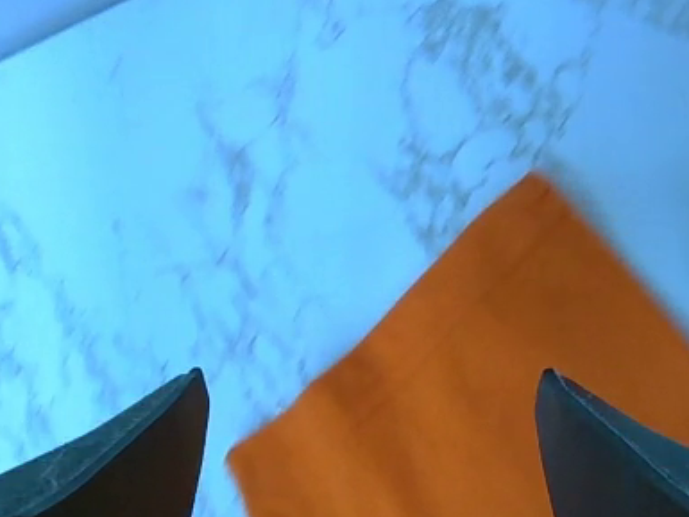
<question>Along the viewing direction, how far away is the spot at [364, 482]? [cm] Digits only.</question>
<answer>24.0</answer>
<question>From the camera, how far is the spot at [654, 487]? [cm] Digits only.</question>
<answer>8.4</answer>
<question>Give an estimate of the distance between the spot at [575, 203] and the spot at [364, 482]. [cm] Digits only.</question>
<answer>11.8</answer>
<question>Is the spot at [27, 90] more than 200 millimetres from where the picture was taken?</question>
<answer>Yes.</answer>
